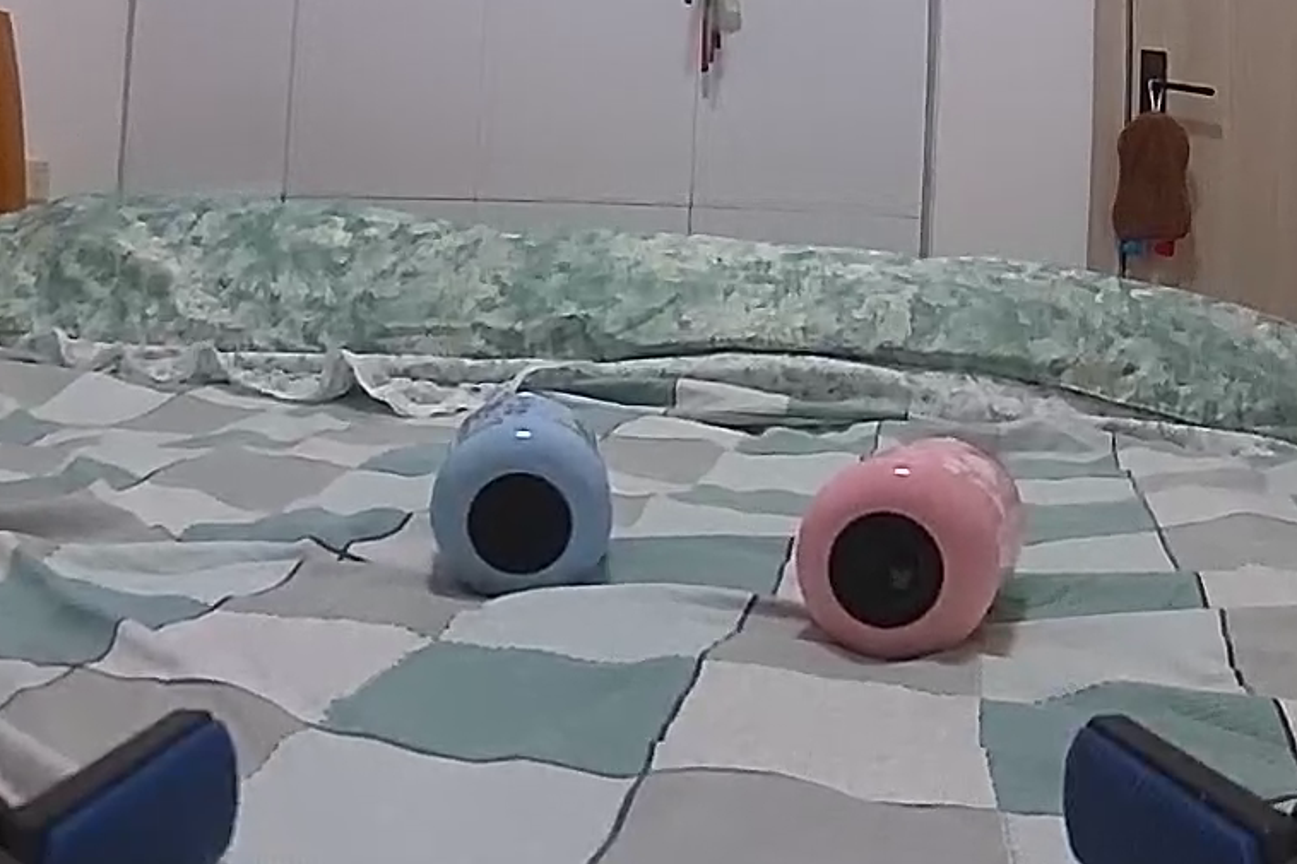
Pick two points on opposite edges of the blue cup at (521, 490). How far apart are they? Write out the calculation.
Real size ≈ 7.9 cm
Opposite edges: (429, 506), (607, 477)
Size in pixels = √((607 - 429)² + (506 - 477)²) = 180 px
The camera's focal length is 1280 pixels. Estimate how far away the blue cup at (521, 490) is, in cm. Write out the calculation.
Distance from the camera = focal length · real size / size in pixels = 1280 · 7.9 / 180 = 56.2 cm
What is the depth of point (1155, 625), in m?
0.49
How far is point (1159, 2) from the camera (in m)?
2.14
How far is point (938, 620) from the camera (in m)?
0.48
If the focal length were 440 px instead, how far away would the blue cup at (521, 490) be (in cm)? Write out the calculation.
Distance from the camera = focal length · real size / size in pixels = 440 · 7.9 / 180 = 19.3 cm
